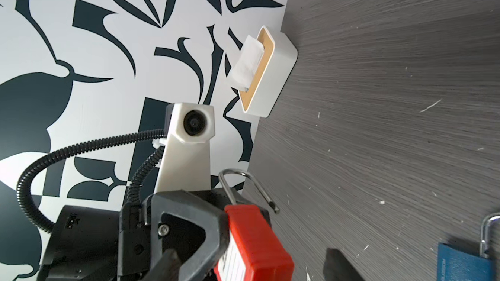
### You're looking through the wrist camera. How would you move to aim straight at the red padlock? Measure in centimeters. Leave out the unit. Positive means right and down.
(0.2, 0.5)

